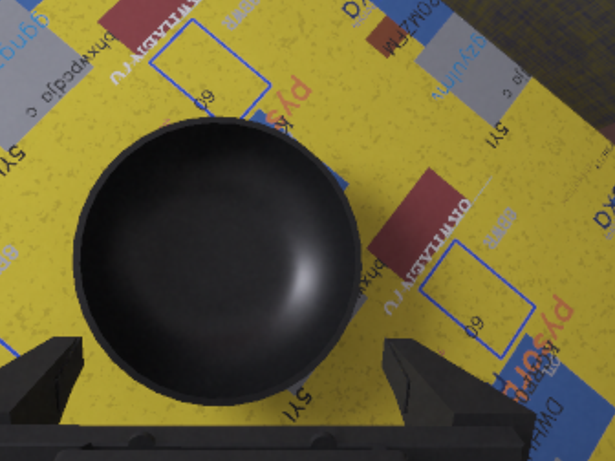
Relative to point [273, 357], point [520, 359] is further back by 4.9 centimeters.
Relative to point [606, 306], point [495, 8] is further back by 40.0 centimeters.
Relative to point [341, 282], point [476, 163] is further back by 5.5 centimeters.
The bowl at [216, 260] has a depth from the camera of 24.8 centimeters.
